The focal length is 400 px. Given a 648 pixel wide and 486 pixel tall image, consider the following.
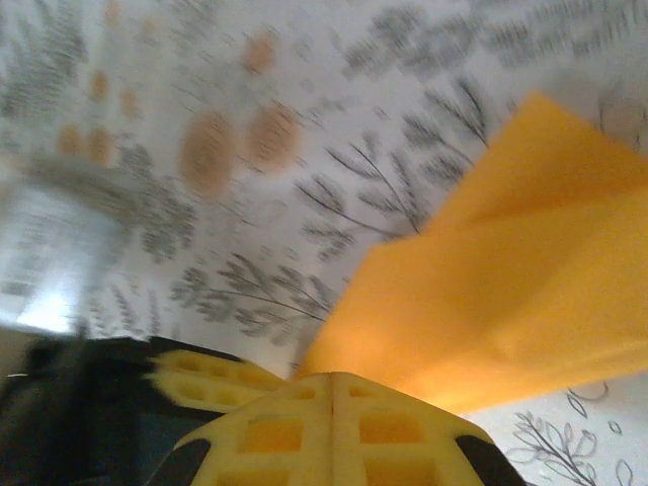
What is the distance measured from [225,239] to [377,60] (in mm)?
101

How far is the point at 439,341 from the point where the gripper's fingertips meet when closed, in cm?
4.4

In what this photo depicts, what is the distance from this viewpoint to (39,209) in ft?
0.305

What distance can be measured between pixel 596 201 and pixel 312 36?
115 mm

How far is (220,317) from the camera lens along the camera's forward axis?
0.188 m

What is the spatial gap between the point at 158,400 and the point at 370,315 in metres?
0.071

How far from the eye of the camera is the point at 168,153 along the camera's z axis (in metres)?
0.207

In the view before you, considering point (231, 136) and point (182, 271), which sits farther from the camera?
point (182, 271)

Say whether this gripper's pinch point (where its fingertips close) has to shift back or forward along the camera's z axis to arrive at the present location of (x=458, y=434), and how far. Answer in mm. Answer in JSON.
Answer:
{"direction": "back", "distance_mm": 31}

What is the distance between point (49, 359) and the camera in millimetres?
132

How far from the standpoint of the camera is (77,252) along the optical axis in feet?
0.326

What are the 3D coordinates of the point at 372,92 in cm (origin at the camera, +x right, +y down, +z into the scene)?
(1.6, -5.3, 13.9)

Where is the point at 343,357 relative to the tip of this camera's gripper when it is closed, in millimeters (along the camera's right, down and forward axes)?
(5, 6, 49)

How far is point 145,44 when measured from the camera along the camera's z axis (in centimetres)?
21.6

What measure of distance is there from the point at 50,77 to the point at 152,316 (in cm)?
20.4

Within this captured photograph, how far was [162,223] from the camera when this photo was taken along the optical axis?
212 millimetres

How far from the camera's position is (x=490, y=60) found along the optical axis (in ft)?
0.383

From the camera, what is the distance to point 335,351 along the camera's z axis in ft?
0.473

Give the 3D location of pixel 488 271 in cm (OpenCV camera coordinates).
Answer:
(4.6, 0.8, 11.3)

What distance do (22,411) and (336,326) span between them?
9.4 centimetres

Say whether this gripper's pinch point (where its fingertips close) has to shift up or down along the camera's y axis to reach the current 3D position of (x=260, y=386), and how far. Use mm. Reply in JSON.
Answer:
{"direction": "down", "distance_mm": 19}

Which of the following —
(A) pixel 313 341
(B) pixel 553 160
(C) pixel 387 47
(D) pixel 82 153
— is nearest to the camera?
(B) pixel 553 160

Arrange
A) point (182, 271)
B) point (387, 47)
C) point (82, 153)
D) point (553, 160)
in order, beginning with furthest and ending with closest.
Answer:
point (82, 153), point (182, 271), point (387, 47), point (553, 160)

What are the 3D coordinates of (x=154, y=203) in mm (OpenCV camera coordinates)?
(-94, -22, 216)

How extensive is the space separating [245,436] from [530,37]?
12.4 centimetres

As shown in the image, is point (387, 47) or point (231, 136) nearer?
point (387, 47)

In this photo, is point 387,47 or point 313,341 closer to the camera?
point 387,47
